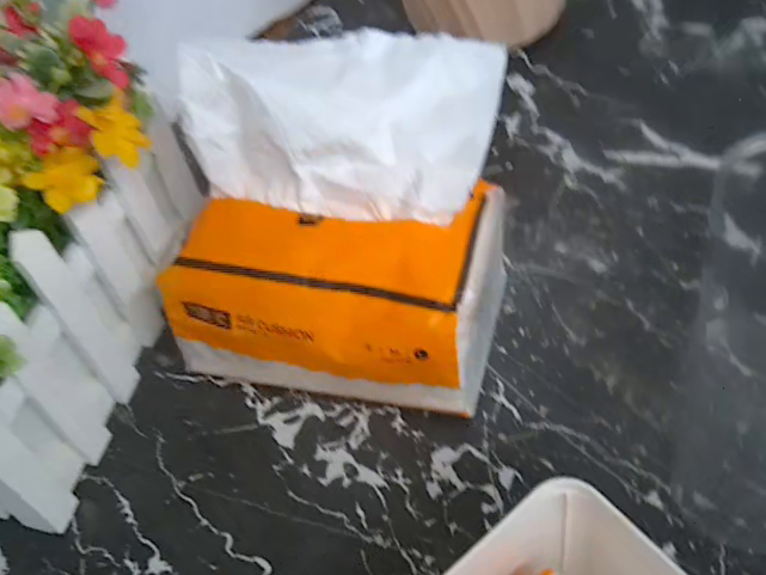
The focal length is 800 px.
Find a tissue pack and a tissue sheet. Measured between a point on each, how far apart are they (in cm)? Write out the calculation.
Tissue pack: at (312, 303), depth ≈ 36.4 cm
Tissue sheet: at (344, 128), depth ≈ 35.3 cm
Difference across the image ≈ 7.3 cm
Depth difference = 36.4 - 35.3 = 1.1 cm
Distance = sqrt(difference across the image^2 + depth difference^2) = sqrt(7.3^2 + 1.1^2) = 7.4 cm
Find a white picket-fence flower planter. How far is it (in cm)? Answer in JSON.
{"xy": [10, 457], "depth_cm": 35.8}
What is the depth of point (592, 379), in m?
0.389
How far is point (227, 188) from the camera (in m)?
0.381
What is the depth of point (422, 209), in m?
0.356
